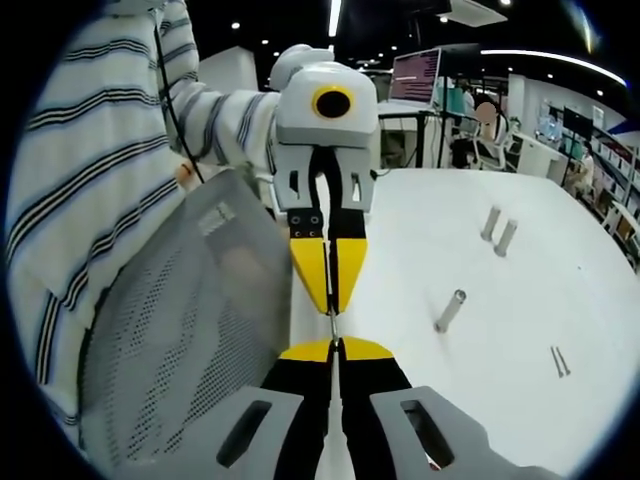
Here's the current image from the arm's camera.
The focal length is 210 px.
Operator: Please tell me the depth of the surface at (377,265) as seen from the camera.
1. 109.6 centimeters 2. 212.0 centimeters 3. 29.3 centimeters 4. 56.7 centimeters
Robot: 3
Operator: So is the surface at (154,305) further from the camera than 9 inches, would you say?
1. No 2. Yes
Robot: 1
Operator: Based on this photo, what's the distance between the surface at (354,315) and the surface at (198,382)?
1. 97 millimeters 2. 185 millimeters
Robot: 2
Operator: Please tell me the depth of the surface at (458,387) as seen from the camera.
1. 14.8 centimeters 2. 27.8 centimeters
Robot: 1
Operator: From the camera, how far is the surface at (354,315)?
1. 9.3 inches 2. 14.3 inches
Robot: 1
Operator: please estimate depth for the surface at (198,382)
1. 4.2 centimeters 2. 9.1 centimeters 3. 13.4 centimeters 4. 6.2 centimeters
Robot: 3
